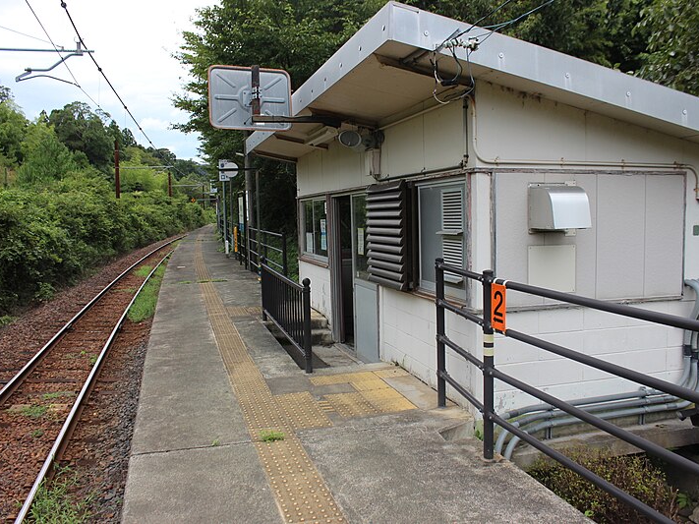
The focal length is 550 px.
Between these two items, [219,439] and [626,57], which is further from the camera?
[626,57]

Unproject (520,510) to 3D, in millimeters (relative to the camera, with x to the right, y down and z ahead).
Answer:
(912, 1326, 2958)

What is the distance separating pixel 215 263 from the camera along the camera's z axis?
69.2 feet

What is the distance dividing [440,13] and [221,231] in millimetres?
30957

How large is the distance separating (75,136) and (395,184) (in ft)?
238

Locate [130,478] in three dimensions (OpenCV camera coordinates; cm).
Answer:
(-139, 137, 351)

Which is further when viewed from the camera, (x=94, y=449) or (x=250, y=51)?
(x=250, y=51)

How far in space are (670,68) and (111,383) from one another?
8.49 meters

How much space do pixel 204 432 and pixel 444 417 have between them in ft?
6.14

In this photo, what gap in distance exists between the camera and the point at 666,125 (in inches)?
182

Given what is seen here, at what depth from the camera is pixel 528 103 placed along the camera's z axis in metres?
4.54

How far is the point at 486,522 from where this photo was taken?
287cm

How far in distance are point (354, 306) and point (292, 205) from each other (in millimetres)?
12549

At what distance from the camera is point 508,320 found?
4.56 m

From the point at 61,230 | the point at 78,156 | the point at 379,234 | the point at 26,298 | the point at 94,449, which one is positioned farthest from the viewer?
the point at 78,156

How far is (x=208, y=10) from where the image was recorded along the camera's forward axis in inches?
588

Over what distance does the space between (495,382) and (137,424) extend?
9.71 ft

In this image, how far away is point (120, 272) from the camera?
18.9 meters

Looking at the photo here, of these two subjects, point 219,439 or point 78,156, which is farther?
point 78,156

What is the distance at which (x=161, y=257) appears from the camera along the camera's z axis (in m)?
26.0

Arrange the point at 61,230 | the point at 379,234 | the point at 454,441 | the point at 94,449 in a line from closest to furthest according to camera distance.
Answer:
the point at 454,441 < the point at 94,449 < the point at 379,234 < the point at 61,230

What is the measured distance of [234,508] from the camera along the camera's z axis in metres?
3.10

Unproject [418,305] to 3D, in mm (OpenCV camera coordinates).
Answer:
(690, 433, 5555)
